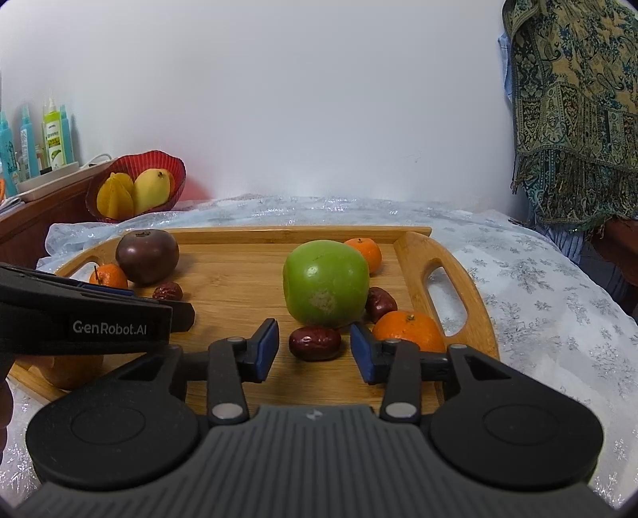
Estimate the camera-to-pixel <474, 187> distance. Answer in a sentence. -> Pixel <474, 187> lies at roughly 58.3 cm from the camera.
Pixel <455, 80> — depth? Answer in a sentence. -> From the viewpoint of this photo, pixel <455, 80> is 48.6 cm away.
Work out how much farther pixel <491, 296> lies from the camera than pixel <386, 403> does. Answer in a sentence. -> Taking pixel <386, 403> as the reference, pixel <491, 296> is farther away by 17.0 cm.
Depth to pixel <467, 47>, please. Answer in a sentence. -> In camera coordinates, pixel <467, 47> has a depth of 44.6 cm.
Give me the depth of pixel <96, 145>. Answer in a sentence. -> Pixel <96, 145> sits 60.9 cm from the camera.
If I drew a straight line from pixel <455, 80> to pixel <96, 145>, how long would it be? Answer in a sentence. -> Pixel <455, 80> and pixel <96, 145> are 90.2 cm apart.
